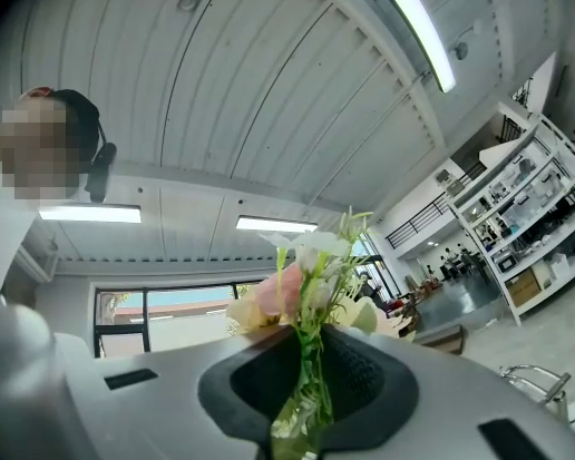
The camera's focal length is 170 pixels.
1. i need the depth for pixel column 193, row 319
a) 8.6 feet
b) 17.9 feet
a
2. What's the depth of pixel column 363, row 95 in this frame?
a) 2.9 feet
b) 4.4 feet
b
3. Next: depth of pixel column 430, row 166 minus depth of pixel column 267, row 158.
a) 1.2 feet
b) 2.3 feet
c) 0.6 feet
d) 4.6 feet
a
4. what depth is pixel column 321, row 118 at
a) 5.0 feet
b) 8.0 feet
a
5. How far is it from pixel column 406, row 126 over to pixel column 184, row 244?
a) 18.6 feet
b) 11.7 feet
b
